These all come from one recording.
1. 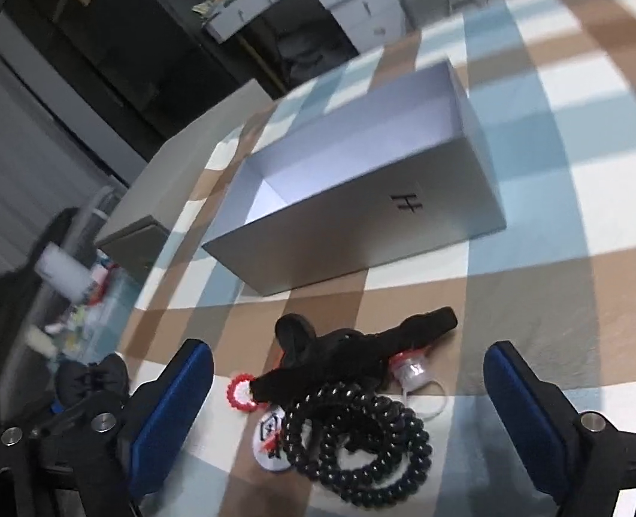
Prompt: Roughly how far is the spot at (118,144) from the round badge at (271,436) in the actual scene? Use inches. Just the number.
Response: 124.2

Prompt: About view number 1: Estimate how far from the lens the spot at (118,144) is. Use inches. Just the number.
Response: 104.9

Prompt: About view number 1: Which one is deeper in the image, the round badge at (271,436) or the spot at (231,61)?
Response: spot at (231,61)

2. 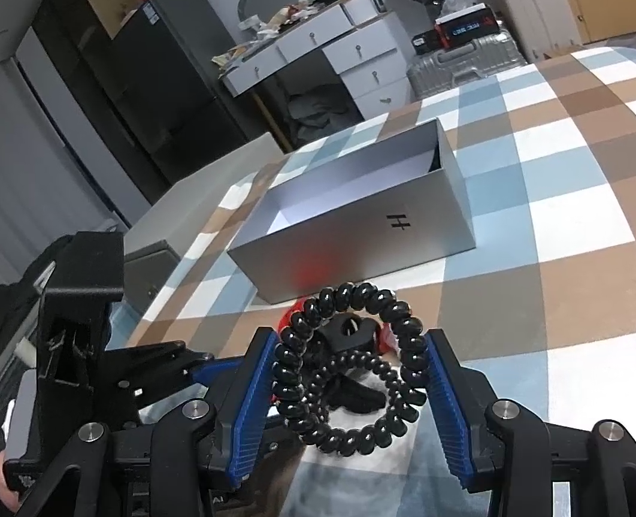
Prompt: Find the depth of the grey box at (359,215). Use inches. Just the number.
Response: 9.5

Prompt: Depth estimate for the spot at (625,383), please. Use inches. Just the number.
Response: 4.4

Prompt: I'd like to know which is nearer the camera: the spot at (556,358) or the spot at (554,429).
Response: spot at (554,429)

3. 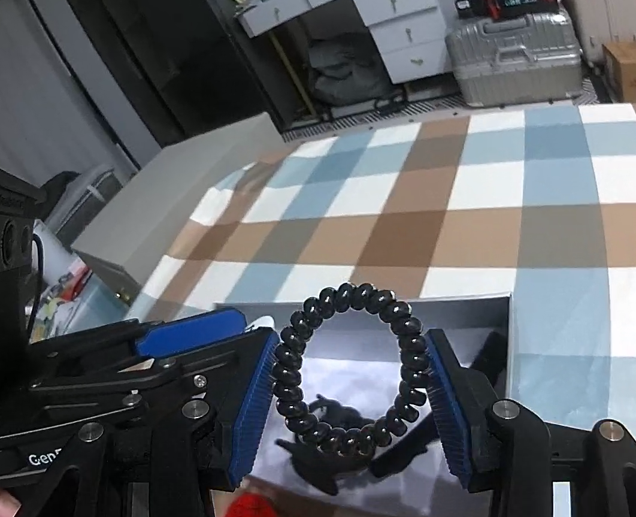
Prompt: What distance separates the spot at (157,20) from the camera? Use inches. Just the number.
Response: 67.3

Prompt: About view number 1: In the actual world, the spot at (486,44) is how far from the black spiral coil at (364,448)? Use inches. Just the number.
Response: 15.0

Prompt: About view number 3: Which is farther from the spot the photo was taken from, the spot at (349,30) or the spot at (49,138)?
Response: spot at (49,138)

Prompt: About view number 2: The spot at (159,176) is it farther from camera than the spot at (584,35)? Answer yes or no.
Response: Yes.

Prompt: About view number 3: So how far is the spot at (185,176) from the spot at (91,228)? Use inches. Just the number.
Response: 12.4

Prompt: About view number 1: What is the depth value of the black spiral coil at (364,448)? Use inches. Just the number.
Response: 5.9

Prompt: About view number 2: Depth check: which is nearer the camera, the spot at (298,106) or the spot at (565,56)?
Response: spot at (565,56)

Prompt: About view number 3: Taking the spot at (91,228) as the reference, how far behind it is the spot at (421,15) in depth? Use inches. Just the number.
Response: 21.3

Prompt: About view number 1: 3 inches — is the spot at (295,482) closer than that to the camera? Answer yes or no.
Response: No.

